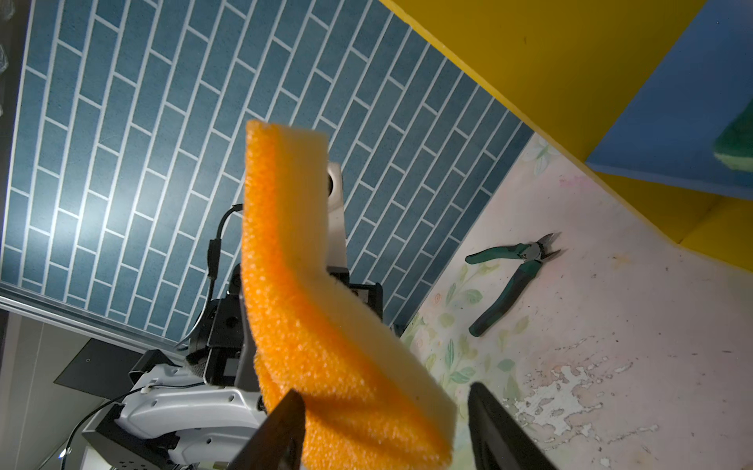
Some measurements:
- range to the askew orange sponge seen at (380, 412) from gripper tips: 2.2 cm
